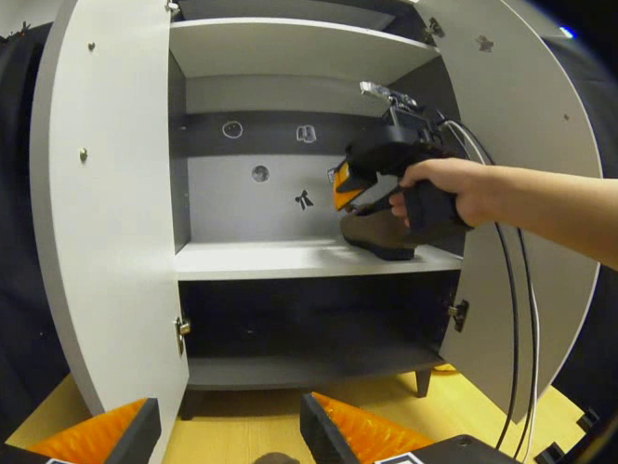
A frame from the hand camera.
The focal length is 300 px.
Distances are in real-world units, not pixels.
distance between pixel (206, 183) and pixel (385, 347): 53.3 centimeters
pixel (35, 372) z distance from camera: 56.0 centimeters
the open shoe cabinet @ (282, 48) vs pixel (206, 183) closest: the open shoe cabinet @ (282, 48)
